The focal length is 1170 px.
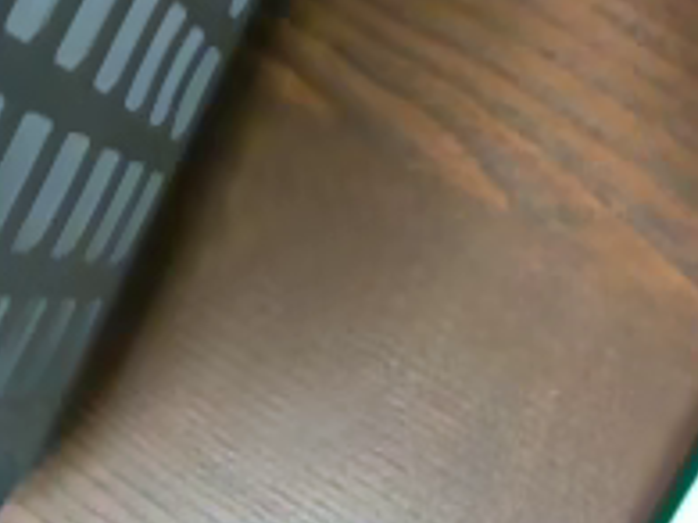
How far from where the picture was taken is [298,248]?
35.5cm

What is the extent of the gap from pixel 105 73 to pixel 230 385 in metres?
0.12

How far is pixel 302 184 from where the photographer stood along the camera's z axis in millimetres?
357

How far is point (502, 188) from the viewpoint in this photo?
0.34 meters

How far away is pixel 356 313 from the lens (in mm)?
350

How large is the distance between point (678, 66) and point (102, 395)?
200 mm

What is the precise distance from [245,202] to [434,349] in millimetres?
73

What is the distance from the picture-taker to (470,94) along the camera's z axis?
0.35 m

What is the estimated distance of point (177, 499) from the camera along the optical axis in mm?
356

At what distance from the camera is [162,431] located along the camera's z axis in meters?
0.36

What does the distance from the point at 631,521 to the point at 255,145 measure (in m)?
0.15

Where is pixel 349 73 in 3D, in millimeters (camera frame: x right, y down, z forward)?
(0, -59, 358)

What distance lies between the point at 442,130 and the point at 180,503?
0.13 meters

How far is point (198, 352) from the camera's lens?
358 mm

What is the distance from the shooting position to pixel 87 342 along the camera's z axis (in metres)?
0.35

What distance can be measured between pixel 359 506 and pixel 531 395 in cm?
5.9

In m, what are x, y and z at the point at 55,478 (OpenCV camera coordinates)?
(-0.087, 0.064, 0.364)

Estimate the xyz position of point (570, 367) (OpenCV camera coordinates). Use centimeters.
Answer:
(6.4, 3.0, 33.7)
